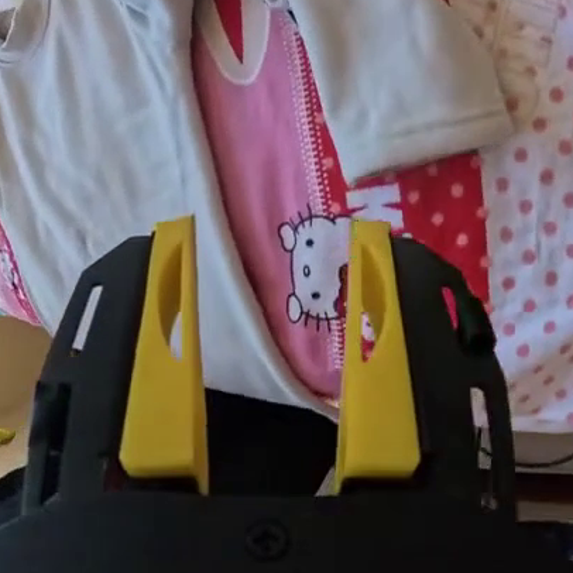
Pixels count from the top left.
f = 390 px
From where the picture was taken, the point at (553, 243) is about 17.4 centimetres away.
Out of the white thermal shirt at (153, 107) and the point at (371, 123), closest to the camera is the point at (371, 123).
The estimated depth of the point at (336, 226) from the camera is 23.0 centimetres.
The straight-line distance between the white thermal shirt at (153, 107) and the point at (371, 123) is 18.1 centimetres.
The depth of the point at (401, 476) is 6.3 centimetres.
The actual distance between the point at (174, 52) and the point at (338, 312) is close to 20.8 centimetres.
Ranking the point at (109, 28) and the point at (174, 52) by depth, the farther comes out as the point at (109, 28).
